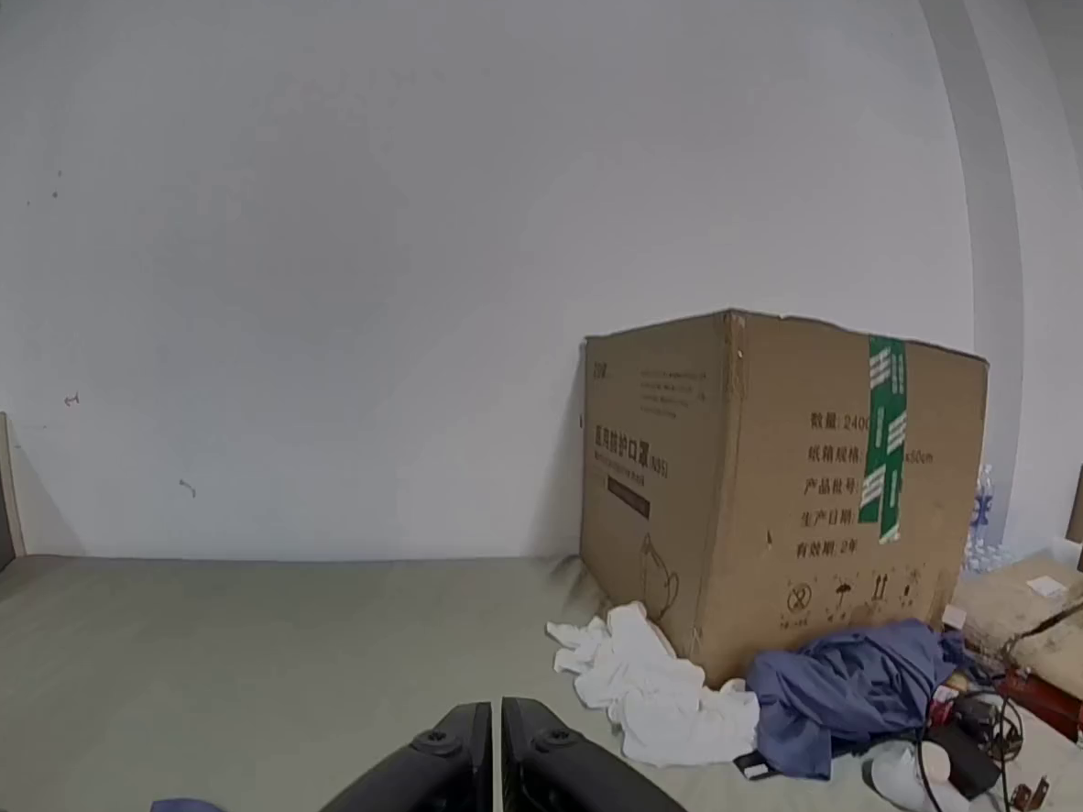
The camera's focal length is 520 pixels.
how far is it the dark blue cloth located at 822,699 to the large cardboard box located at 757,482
Around 10.9 in.
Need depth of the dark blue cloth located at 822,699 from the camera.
Around 20.1 in.
